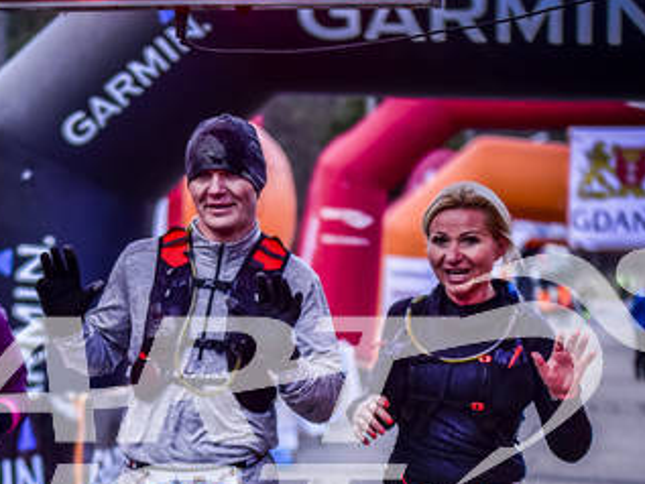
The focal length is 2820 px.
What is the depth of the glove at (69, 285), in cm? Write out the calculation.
Opposite edges: (66, 246), (66, 317)
Actual size ≈ 16.2 cm
Size in pixels = 317 - 246 = 71 px
Depth = focal length · actual size / size in pixels = 2820 · 16.2 / 71 = 643.4 cm
